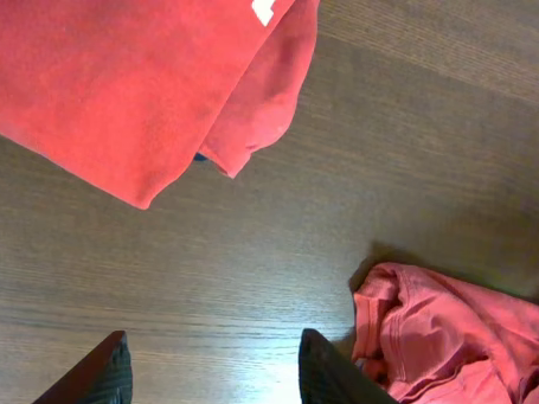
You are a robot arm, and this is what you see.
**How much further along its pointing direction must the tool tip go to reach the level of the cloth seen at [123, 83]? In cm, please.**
10.4 centimetres.

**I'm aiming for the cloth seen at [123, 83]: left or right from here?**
Left.

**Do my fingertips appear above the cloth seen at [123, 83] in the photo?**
No.

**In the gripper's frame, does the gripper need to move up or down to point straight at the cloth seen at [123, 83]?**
Up.

